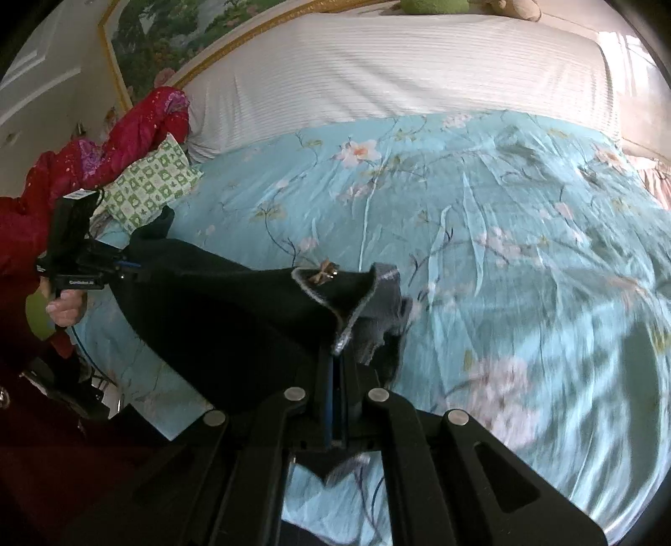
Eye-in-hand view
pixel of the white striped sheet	<399, 72>
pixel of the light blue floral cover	<482, 235>
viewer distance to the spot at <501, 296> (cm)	16.5
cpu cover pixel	No cpu cover in this image.
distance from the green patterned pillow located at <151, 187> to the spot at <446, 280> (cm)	88.7
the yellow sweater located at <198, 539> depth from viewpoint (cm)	Yellow sweater not visible.
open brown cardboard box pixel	Not in frame.
